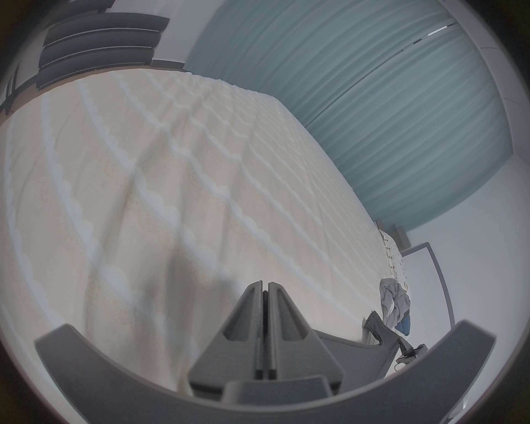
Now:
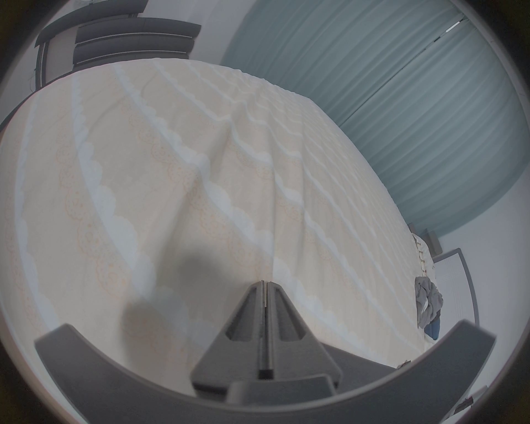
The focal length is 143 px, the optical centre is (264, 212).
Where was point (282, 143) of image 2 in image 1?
[209, 174]
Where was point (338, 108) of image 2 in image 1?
[306, 107]
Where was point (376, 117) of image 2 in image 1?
[345, 116]
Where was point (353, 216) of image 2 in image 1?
[299, 246]
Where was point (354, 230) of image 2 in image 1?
[297, 265]
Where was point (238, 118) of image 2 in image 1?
[153, 152]
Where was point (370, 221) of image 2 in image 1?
[324, 242]
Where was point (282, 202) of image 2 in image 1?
[191, 267]
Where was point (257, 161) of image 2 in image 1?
[164, 218]
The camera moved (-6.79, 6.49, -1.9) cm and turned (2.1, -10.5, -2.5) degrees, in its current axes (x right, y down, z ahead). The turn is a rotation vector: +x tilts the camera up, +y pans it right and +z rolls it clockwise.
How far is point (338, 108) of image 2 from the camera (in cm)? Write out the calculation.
Match in image 1: (306, 107)
Lens distortion: too large to triangulate
Depth by eye ≈ 99.5 cm
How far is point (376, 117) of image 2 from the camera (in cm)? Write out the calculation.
Match in image 1: (345, 116)
Lens distortion: too large to triangulate
Depth by eye ≈ 85.9 cm
